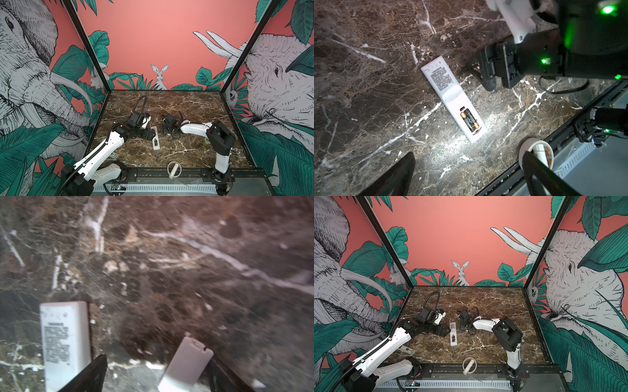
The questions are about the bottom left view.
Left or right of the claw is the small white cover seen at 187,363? right
